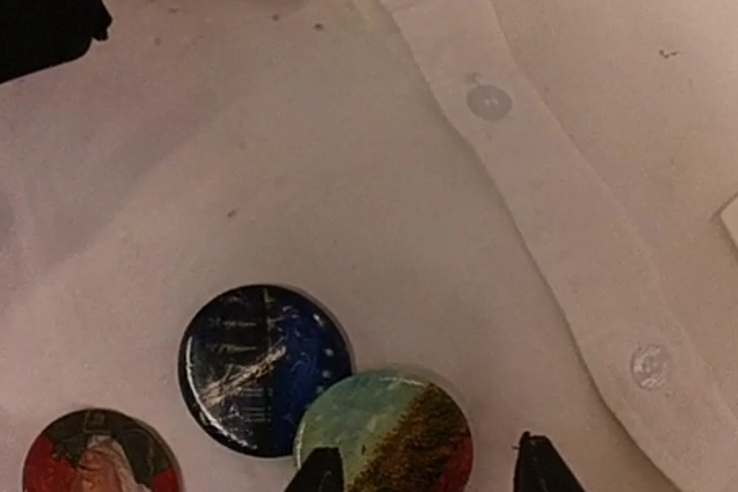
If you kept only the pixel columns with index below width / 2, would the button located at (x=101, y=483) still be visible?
yes
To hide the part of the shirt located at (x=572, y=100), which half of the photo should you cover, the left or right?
right
